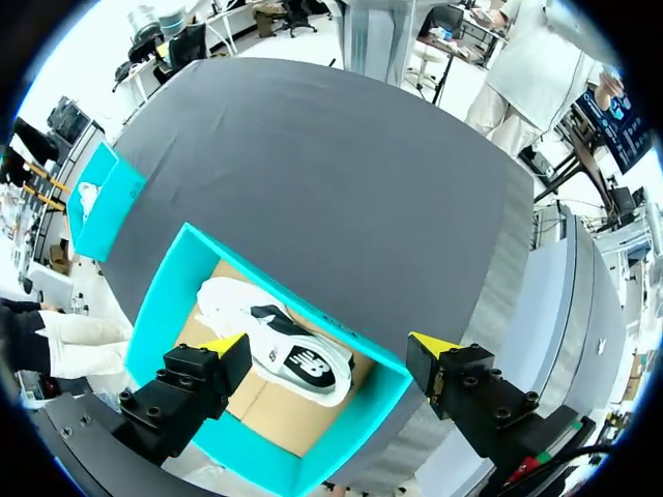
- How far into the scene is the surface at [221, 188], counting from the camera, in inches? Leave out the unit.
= 17.3
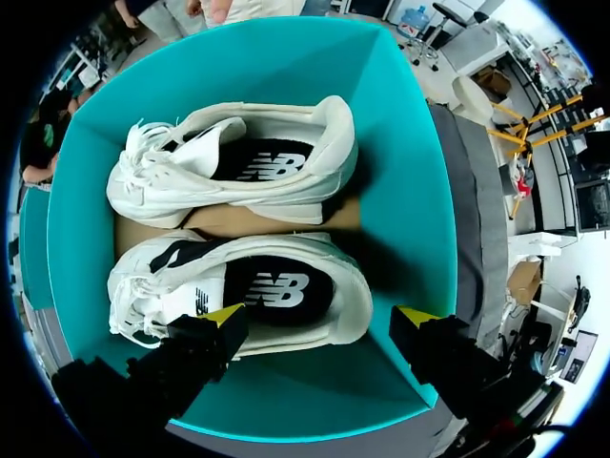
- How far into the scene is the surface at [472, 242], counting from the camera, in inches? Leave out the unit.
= 9.7
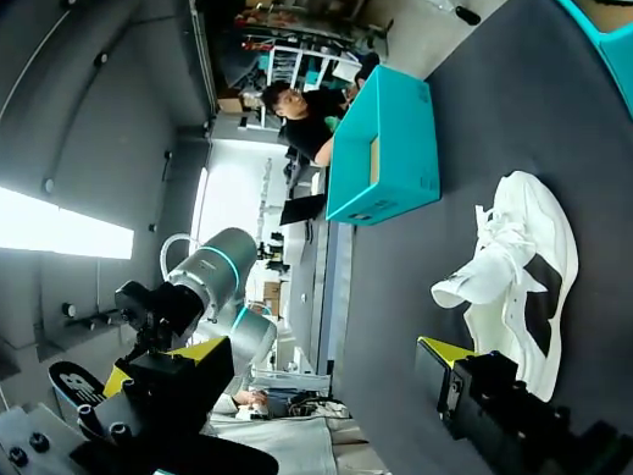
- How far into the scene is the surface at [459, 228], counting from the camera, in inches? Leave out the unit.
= 15.7
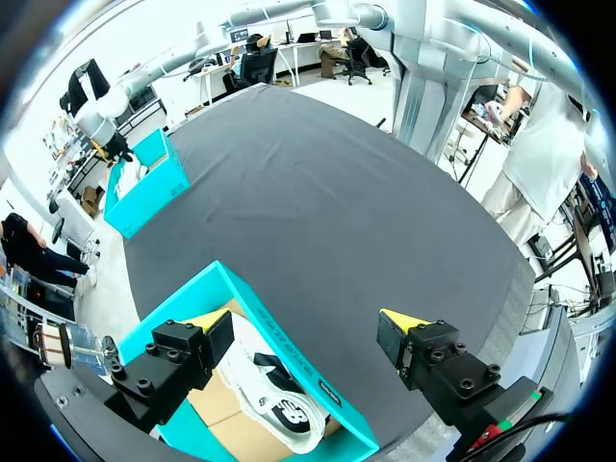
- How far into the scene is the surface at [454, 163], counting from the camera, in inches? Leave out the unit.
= 61.6
